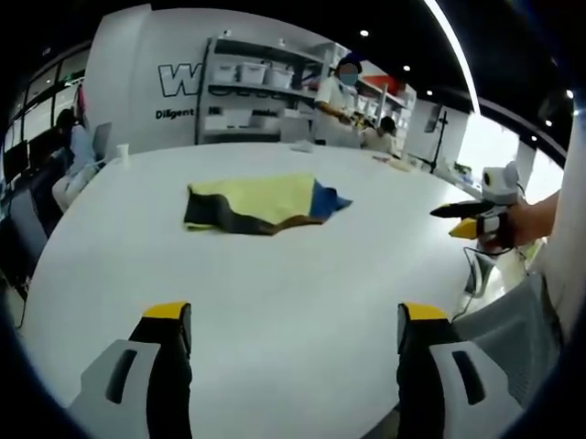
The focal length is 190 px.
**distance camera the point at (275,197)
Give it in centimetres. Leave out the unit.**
47

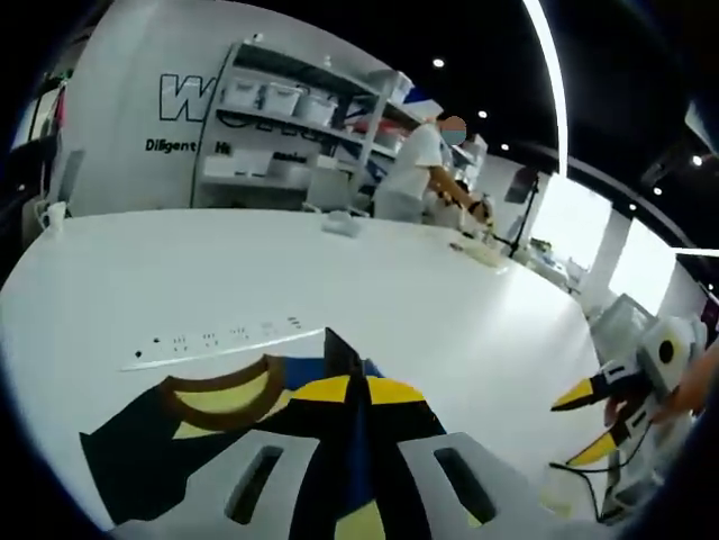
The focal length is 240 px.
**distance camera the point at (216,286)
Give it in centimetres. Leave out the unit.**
33

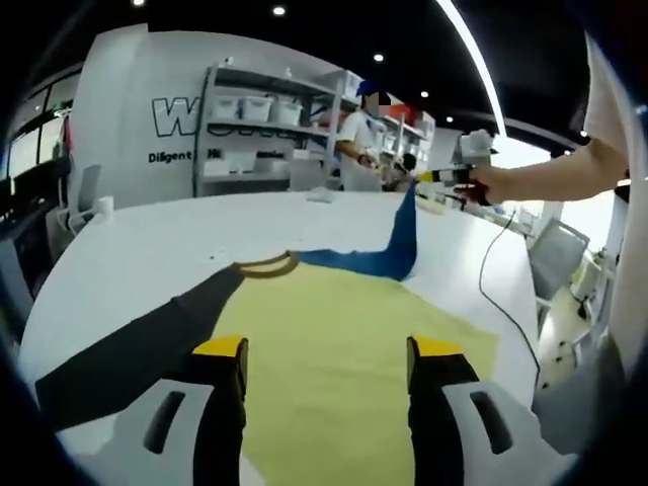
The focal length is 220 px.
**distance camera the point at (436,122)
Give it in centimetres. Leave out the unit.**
464

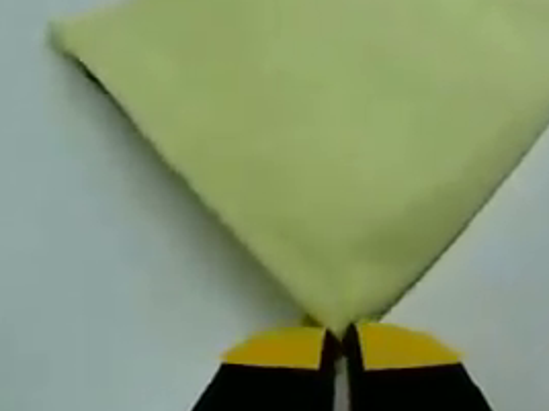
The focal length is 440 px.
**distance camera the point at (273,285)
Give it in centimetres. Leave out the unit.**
14

